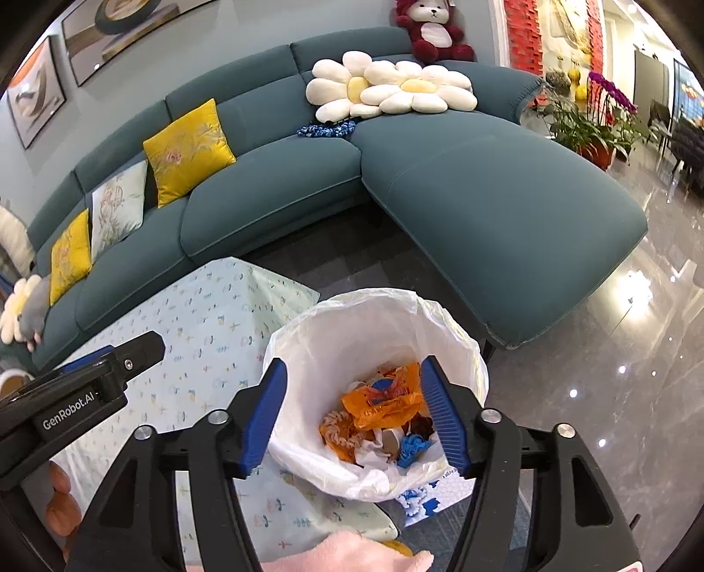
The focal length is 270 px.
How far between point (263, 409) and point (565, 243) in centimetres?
58.4

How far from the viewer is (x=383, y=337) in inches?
15.94

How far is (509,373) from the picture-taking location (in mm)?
674

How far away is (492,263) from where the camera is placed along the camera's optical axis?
0.453 meters

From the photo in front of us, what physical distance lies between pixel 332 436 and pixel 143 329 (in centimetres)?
44.4

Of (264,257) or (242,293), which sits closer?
(242,293)

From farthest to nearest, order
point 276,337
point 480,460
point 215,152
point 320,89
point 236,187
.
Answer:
point 320,89 > point 215,152 > point 236,187 > point 276,337 > point 480,460

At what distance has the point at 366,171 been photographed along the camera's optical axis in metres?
0.832

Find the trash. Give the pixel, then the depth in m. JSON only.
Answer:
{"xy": [381, 409], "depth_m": 0.405}

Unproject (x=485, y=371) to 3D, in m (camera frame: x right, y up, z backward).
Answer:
(0.146, -0.084, -0.271)

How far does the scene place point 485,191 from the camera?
530 millimetres

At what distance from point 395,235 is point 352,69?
904mm

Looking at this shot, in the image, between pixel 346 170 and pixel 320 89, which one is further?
pixel 320 89

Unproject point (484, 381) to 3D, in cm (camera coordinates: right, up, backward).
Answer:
(14.1, -9.3, -26.1)

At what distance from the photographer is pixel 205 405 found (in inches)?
12.70

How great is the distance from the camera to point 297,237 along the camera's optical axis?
1.219 meters

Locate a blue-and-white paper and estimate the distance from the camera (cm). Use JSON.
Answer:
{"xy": [423, 500], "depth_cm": 37.6}

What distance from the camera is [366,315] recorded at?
372 mm

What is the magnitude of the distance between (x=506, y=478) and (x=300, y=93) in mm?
1499

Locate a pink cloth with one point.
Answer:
[343,555]

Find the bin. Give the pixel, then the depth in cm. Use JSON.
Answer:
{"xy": [467, 352], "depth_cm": 28.4}
